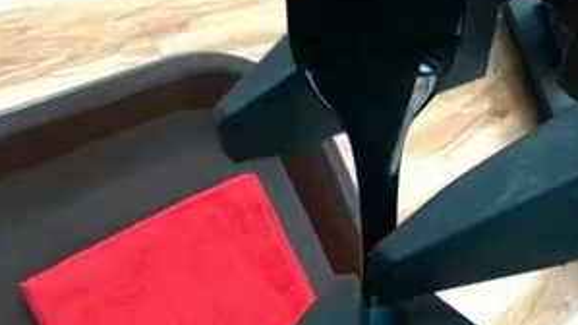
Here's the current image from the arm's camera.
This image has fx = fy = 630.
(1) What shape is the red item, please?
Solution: The red item looks rectangular.
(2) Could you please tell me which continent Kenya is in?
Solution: Kenya is in Africa.
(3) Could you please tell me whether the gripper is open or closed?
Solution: Closed on something
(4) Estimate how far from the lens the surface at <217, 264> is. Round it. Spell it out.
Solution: twenty-eight centimetres
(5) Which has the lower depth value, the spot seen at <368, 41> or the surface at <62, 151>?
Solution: the spot seen at <368, 41>
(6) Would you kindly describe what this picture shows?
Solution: A gripper with dark fingers holds a glossy black object above a brownish-grey tray with a flat red item in it, on a light wood-patterned surface.
